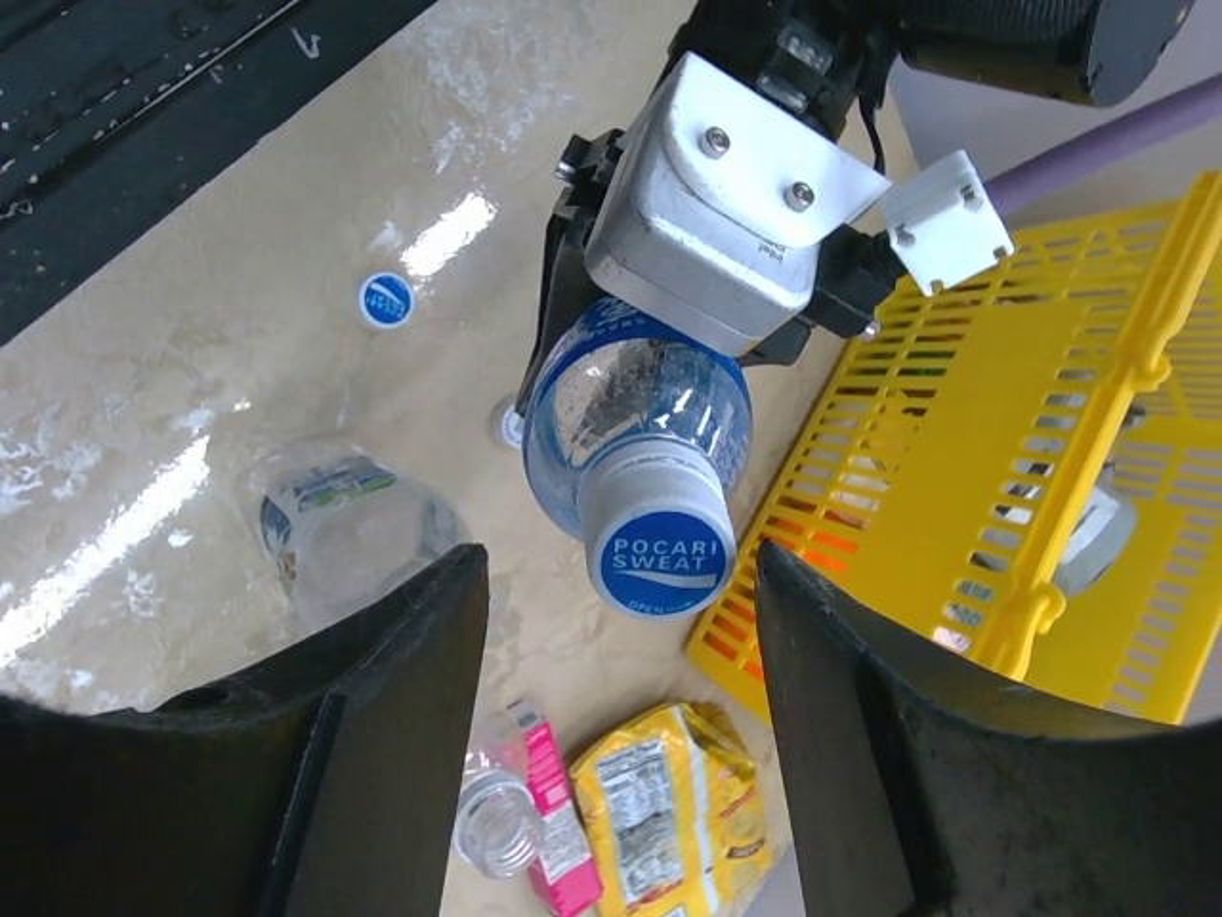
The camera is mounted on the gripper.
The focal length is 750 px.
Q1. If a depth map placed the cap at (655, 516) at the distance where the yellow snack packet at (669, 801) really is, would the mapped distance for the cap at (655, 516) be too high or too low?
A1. too high

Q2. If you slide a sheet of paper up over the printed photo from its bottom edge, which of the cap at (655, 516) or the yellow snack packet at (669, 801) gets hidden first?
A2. the yellow snack packet

